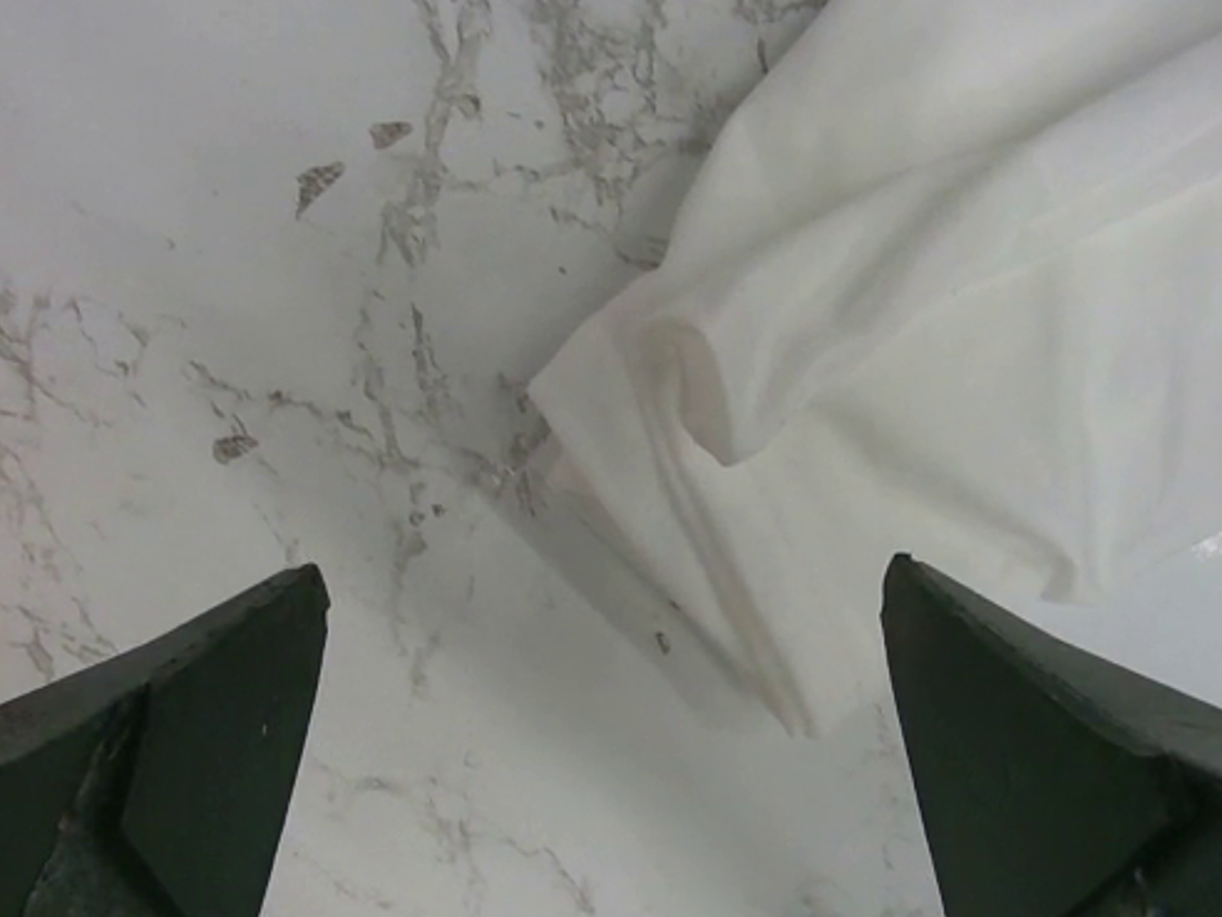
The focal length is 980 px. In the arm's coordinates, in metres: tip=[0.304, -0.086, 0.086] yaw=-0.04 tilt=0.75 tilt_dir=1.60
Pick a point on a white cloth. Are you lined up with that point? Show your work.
White cloth: pixel (1019, 291)
Where the gripper would land, going straight down: (615, 529)
Error right in the image ≈ 0.083 m
Error up in the image ≈ 0.047 m
Image right, in the arm's axes = (cos(yaw), sin(yaw)) = (cos(-0.04), sin(-0.04)) = (0.999, -0.040)
Image up, in the arm's axes = (-sin(yaw), cos(yaw)) = (0.040, 0.999)
Move = error right × image right + error up × image up = 0.083 × (0.999, -0.040) + 0.047 × (0.040, 0.999) = (0.085, 0.044) m
Goal = tip + move = (0.304, -0.086) + (0.085, 0.044) = (0.389, -0.042) m
Length of the move = √(0.085² + 0.044²) = 0.096 m
Lined up (within 0.02 m)? 0.096 ≥ 0.02, so no
